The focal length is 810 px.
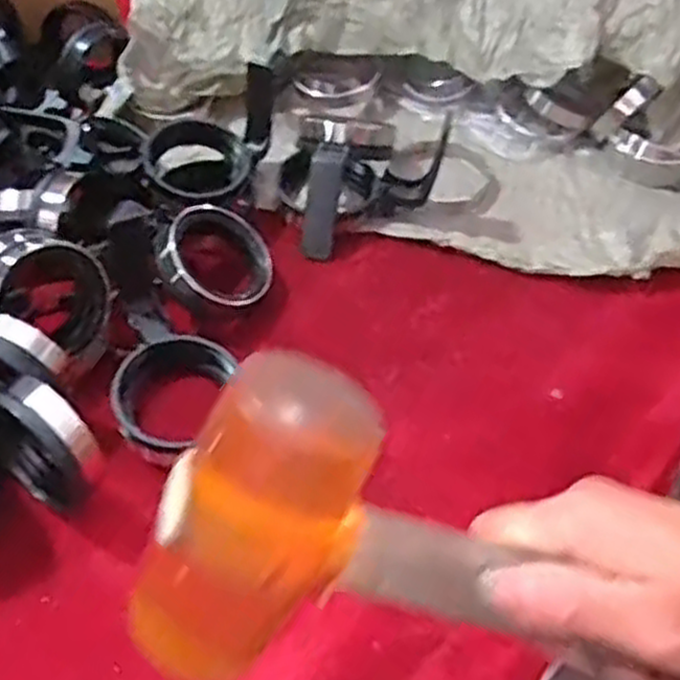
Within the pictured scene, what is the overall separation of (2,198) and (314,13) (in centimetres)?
30.8

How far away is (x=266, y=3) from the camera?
0.643 meters

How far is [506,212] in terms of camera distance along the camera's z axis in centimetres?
57.9

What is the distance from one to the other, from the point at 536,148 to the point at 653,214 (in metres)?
0.098

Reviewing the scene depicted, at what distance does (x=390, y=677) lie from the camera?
38.3cm

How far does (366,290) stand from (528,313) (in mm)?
98

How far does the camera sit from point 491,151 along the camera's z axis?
2.078ft

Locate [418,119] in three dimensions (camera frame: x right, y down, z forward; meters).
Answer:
(0.064, -0.180, 0.658)

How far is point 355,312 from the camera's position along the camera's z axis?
51.9 centimetres

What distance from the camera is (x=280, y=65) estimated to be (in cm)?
64.1

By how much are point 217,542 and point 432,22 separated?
1.657ft

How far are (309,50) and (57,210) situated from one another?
278 mm

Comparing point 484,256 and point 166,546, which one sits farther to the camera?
point 484,256

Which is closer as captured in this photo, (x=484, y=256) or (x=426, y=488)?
(x=426, y=488)

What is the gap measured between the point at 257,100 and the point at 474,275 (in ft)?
0.646

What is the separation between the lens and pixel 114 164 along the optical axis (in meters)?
0.506

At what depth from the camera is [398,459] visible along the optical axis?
47.2 cm

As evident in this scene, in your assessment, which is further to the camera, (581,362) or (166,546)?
(581,362)

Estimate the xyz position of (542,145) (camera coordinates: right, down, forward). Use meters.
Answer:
(0.152, -0.149, 0.632)

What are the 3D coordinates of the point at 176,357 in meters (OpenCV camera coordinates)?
(-0.096, 0.010, 0.470)

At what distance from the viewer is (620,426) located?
469 mm

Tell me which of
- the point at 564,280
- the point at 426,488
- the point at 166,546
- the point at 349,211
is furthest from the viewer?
the point at 349,211

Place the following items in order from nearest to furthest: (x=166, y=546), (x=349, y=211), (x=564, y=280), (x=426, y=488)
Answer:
1. (x=166, y=546)
2. (x=426, y=488)
3. (x=564, y=280)
4. (x=349, y=211)
